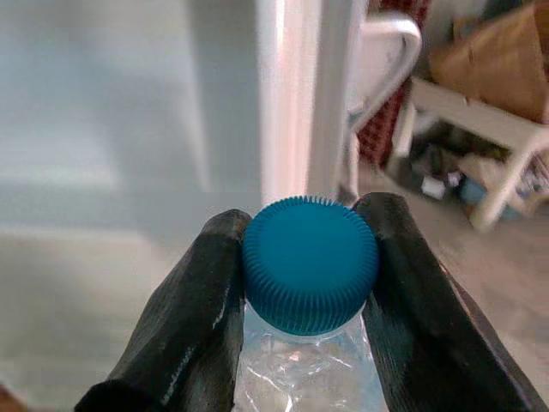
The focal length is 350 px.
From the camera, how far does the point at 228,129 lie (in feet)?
0.878

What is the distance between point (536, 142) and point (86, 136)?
1143 millimetres

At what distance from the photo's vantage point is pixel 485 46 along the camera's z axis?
973 mm

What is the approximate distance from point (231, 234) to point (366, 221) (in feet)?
0.106

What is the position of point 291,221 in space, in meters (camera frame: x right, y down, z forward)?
(0.004, 0.004, 0.081)

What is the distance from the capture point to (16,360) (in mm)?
413

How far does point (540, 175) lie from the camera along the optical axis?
43.26 inches

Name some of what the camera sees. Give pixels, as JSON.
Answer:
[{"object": "bottle", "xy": [305, 378]}]

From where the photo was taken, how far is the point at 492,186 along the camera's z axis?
112.8cm

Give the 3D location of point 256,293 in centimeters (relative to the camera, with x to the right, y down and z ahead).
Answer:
(-0.4, 1.9, 7.4)

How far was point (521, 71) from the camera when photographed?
92.2 cm

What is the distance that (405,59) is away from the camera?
0.525 meters

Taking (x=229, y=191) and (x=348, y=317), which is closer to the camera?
(x=348, y=317)

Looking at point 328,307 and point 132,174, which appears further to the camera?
point 132,174

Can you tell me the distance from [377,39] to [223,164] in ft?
0.928

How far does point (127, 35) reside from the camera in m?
0.231

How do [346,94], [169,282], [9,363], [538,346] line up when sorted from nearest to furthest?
[169,282]
[346,94]
[9,363]
[538,346]

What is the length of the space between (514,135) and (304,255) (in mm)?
1177
